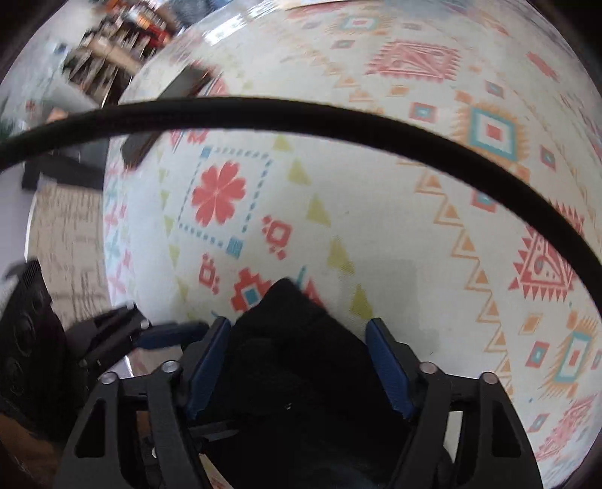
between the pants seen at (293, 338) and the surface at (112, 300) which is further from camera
Looks like the surface at (112, 300).
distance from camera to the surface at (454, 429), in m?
About 0.09 m.
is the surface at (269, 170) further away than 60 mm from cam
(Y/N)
Y.
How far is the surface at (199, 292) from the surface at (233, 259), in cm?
Just about 4 cm.
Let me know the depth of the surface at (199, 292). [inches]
6 in from the camera.
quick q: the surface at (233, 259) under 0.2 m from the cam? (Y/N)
Y.
